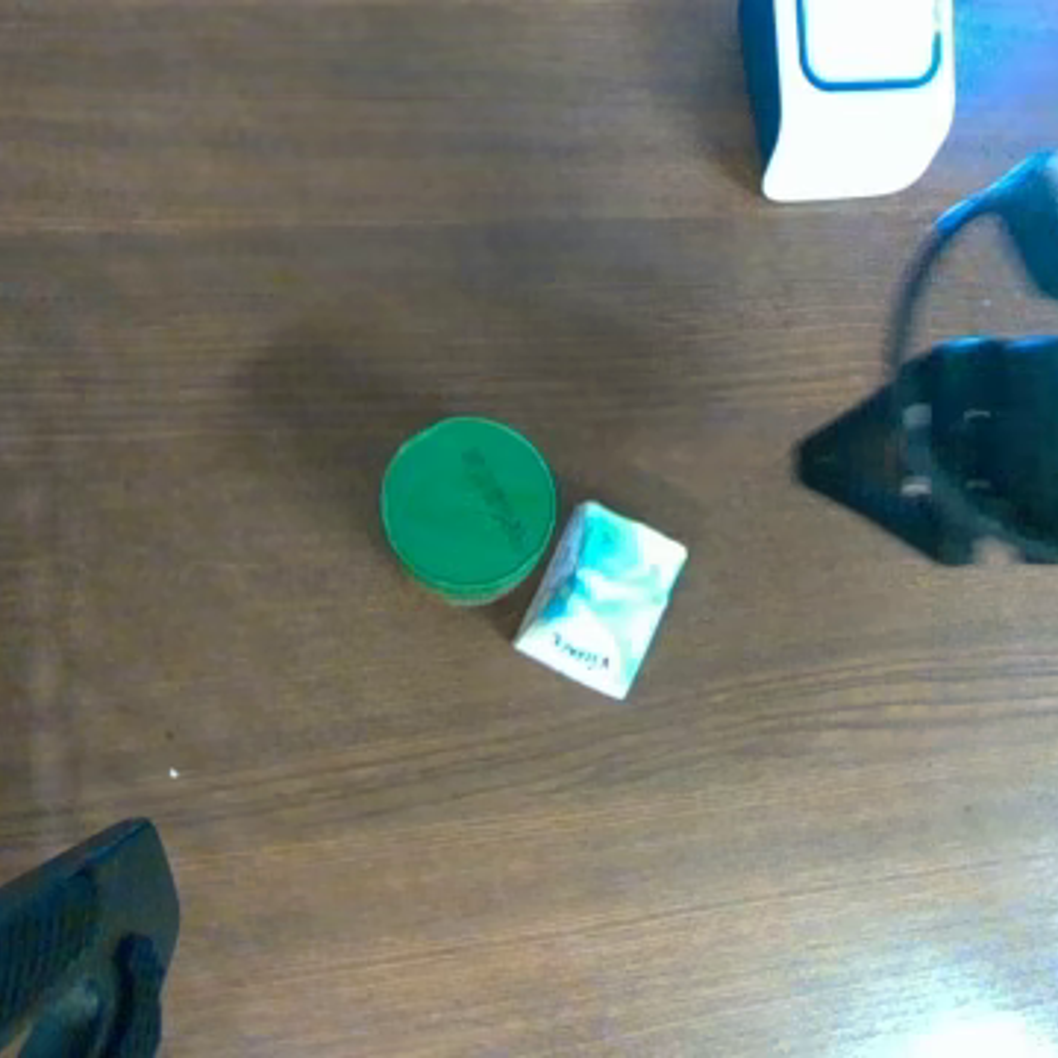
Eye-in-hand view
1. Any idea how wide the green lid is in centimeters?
Approximately 6.6 centimetres.
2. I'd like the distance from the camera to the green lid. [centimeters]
Approximately 36.3 centimetres.
